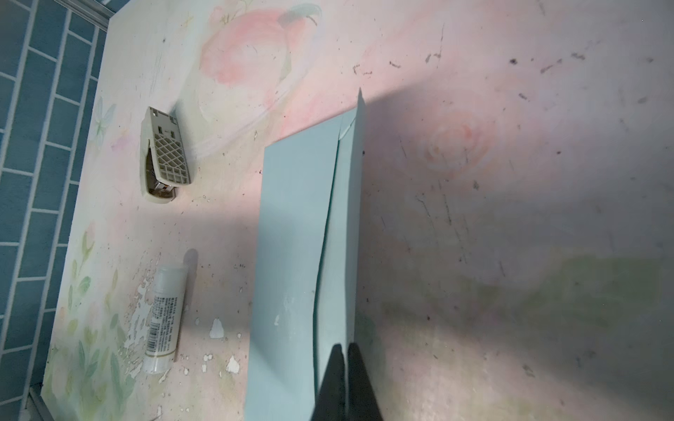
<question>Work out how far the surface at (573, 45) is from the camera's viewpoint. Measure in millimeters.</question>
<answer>118mm or so.</answer>
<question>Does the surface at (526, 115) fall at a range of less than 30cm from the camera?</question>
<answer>Yes</answer>
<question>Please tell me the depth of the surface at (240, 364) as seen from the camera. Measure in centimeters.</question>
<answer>It's roughly 20.3cm from the lens.</answer>
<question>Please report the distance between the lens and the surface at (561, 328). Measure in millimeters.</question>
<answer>The camera is 108mm from the surface at (561, 328).</answer>
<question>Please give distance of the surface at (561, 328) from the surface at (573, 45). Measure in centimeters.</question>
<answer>About 12.9cm.</answer>
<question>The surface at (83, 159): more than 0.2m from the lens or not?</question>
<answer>Yes</answer>
